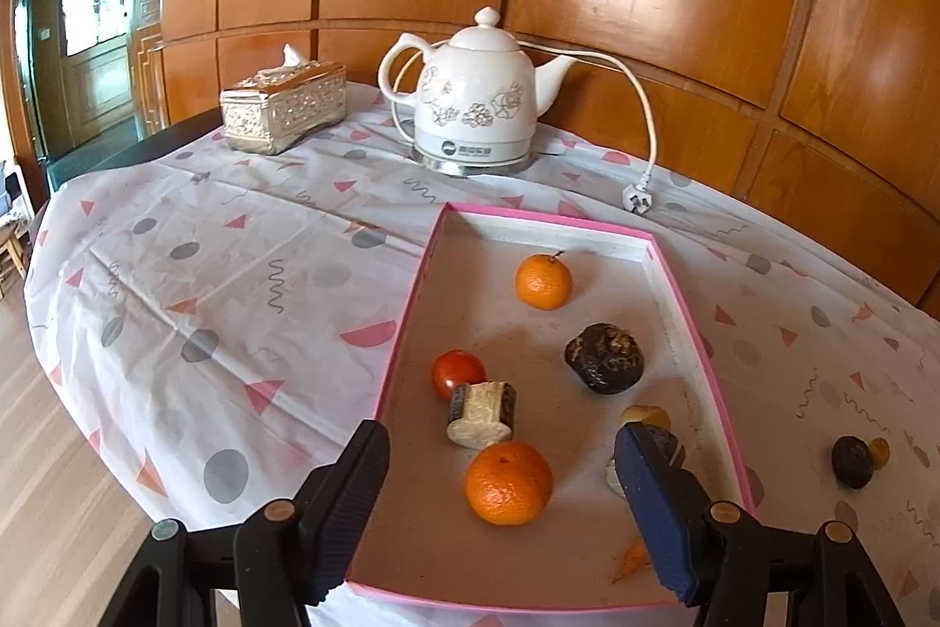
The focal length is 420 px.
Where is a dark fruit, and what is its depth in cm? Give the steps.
Pixel: (603, 358)
Opposite edges: (583, 330), (629, 387)
Apparent size = √((629 - 583)² + (387 - 330)²) = 73 px
Real size ≈ 4.4 cm
Distance = focal length · real size / apparent size = 420 · 4.4 / 73 = 25.3 cm
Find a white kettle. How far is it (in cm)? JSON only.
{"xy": [474, 114], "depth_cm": 41.1}
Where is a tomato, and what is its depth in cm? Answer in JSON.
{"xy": [458, 373], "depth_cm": 21.6}
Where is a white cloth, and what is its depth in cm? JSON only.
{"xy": [246, 277], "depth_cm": 28.6}
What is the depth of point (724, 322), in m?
0.326
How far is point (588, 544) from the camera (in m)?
0.174
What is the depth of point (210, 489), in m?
0.166
